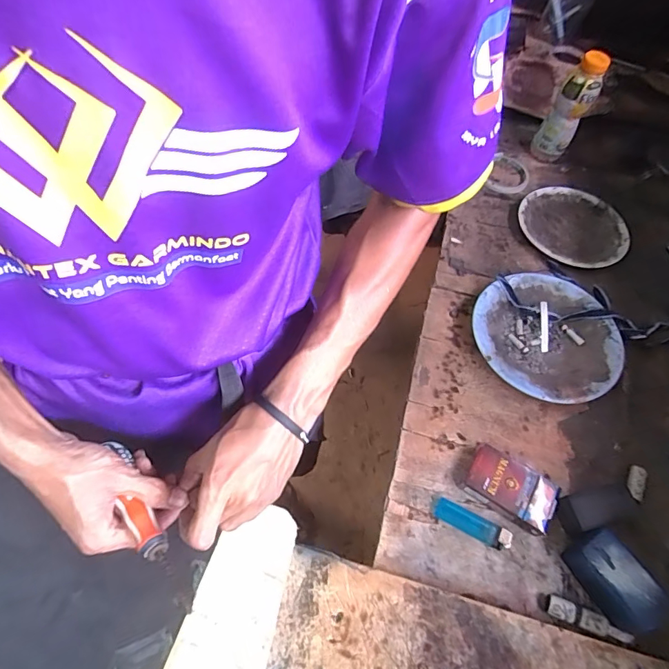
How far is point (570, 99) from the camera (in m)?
0.706
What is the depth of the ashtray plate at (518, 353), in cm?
58.8
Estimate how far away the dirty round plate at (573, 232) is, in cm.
70.1
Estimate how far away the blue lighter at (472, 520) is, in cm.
47.5
